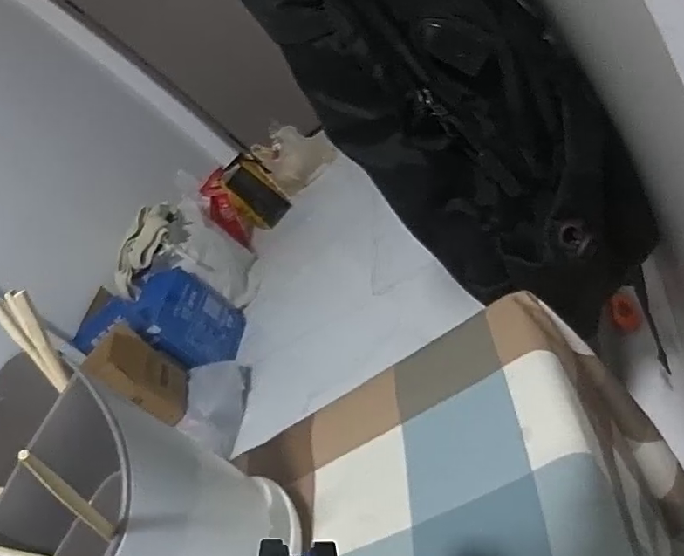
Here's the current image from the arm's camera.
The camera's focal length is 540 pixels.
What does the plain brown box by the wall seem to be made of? Cardboard
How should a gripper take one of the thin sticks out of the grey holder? Grip it gently near its upper end and pull it out along its length.
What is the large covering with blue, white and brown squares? A checked tablecloth
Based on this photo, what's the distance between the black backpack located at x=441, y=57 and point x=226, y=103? 240.9 cm
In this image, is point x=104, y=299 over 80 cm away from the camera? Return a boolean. True
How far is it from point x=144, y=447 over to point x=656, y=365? 66.6 cm
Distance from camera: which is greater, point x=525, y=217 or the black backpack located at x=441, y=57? Point x=525, y=217
